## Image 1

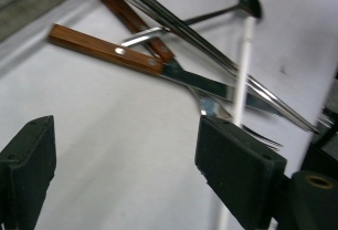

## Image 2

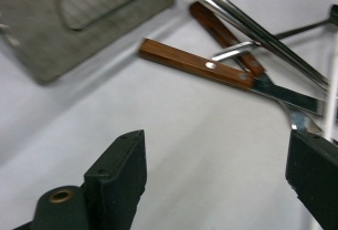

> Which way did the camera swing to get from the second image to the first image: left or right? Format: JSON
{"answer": "right"}
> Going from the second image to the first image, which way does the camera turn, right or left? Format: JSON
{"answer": "right"}
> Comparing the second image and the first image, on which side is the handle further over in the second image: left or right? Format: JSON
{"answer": "right"}
